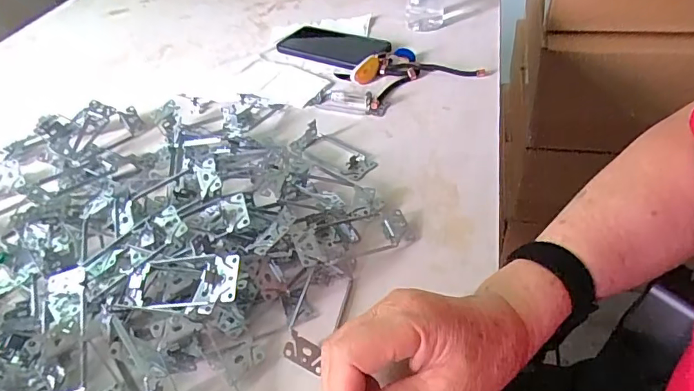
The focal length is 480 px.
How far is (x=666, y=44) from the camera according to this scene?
0.74 metres

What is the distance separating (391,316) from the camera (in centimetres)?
27.1

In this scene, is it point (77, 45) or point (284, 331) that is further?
point (77, 45)

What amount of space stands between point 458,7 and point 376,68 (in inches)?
8.69

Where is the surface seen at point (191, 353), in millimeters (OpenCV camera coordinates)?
(-117, 119, 360)

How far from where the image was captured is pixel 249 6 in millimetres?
849

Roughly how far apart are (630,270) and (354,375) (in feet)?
0.67

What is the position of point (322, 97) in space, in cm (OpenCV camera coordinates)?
(-3.1, -12.2, 59.6)

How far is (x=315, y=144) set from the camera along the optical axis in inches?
20.86

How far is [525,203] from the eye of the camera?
1009 millimetres

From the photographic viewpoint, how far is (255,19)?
2.680 ft

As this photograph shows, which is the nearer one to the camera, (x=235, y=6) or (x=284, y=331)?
(x=284, y=331)

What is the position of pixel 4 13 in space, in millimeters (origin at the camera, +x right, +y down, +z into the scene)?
(-1219, -649, 1701)

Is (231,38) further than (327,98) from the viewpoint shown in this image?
Yes

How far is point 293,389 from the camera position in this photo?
13.21 inches

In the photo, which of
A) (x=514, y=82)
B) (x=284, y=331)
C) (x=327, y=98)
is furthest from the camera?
(x=514, y=82)

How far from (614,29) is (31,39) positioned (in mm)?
990

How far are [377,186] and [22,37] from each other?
740 millimetres

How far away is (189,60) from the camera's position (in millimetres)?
714

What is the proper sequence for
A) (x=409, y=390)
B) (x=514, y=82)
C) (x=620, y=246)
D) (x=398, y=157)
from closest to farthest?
(x=409, y=390) → (x=620, y=246) → (x=398, y=157) → (x=514, y=82)

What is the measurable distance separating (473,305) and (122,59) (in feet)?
2.30

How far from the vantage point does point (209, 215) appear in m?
0.43

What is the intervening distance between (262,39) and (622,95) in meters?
0.61
